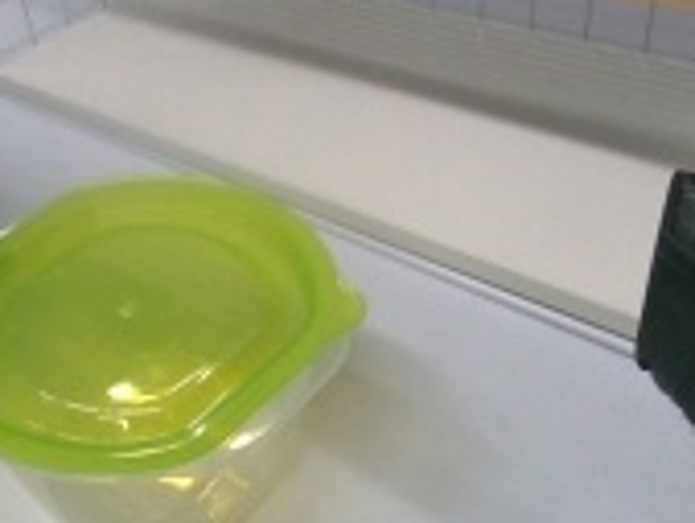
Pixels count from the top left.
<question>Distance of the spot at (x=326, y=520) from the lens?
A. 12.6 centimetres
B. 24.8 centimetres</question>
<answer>B. 24.8 centimetres</answer>
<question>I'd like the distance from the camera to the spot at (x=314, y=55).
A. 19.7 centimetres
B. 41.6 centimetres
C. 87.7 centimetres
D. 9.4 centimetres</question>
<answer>B. 41.6 centimetres</answer>
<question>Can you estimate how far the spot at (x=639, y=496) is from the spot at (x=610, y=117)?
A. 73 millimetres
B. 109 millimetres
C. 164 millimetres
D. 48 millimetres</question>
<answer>C. 164 millimetres</answer>
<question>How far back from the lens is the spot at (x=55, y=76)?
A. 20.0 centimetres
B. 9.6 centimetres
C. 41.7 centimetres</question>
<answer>C. 41.7 centimetres</answer>
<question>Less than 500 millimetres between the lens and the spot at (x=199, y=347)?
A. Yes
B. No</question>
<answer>A. Yes</answer>
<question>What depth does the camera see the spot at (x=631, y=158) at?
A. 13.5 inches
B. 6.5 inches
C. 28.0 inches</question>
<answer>A. 13.5 inches</answer>
